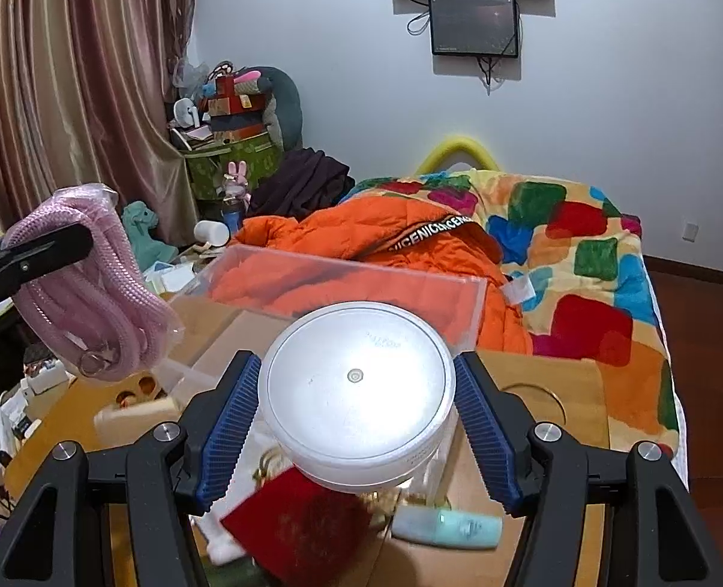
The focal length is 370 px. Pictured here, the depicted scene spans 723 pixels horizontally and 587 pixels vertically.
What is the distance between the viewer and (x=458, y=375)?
0.365ft

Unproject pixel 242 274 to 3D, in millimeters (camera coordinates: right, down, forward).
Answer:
(-127, -19, 381)

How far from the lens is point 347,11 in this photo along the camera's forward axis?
1.45 meters

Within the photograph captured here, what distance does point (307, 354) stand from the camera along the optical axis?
12.0 centimetres

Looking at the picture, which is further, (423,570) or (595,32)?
(595,32)

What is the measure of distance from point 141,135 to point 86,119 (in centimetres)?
34.4

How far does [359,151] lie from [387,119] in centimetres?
24.6

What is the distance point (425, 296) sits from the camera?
1.037 feet

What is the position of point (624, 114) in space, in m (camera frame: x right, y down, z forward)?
(1.206, -0.781, 1.222)

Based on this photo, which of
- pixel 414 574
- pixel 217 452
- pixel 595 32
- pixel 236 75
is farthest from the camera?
pixel 236 75

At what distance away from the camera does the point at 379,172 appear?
1.91m

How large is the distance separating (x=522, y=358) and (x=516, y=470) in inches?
10.96

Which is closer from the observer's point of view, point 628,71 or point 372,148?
point 628,71

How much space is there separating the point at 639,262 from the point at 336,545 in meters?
0.73

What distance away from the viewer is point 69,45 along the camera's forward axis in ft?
3.40

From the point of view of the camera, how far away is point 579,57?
3.841 feet

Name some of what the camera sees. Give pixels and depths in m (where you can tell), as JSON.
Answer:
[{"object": "round white container", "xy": [357, 391], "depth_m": 0.111}, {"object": "wooden table", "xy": [558, 409], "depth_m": 0.272}, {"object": "mint tube", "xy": [447, 526], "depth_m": 0.198}, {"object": "clear plastic bin", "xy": [360, 289]}, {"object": "red pouch", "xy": [300, 529], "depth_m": 0.169}]

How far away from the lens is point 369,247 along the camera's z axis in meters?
0.47
